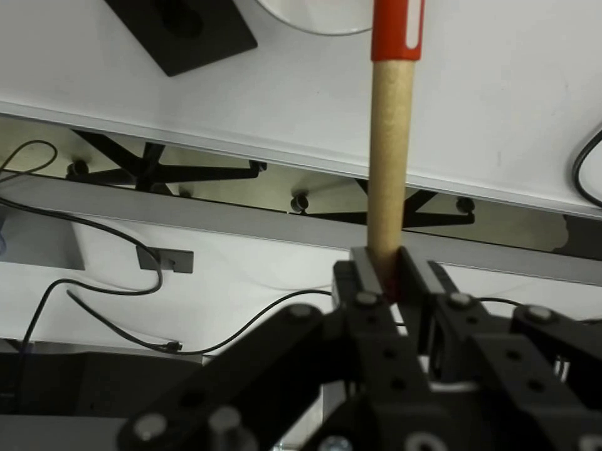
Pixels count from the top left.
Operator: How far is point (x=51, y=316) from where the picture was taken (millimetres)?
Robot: Depth: 867 mm.
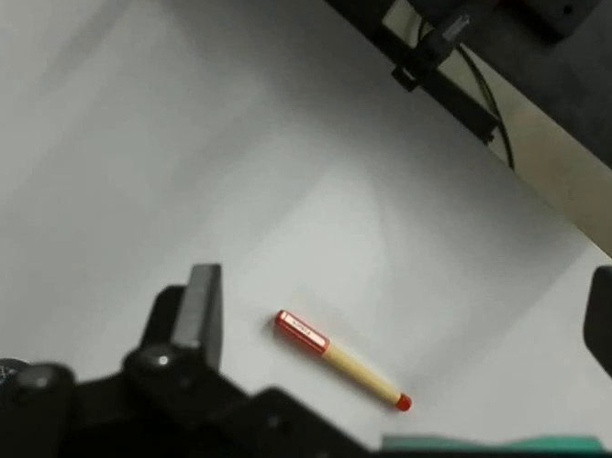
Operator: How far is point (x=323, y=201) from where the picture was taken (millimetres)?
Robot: Depth: 551 mm.
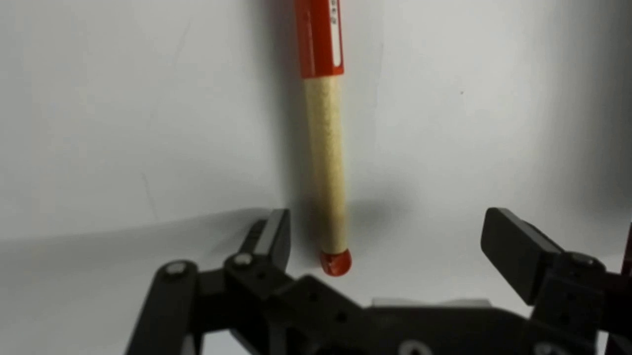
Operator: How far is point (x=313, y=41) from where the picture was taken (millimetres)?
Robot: Depth: 129 mm.
